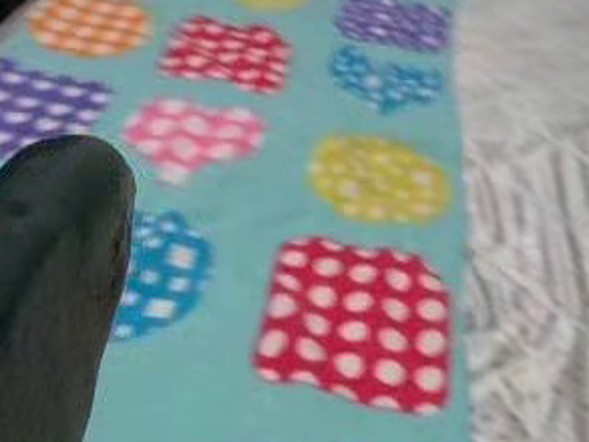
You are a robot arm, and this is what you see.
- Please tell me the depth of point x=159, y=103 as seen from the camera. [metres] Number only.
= 0.775
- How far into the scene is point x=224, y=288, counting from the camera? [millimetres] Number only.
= 601
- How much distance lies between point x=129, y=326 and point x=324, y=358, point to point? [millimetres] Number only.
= 132
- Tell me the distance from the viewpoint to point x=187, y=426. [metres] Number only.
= 0.507
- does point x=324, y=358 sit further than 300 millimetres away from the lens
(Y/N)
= Y
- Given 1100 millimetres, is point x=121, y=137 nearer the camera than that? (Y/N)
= Y
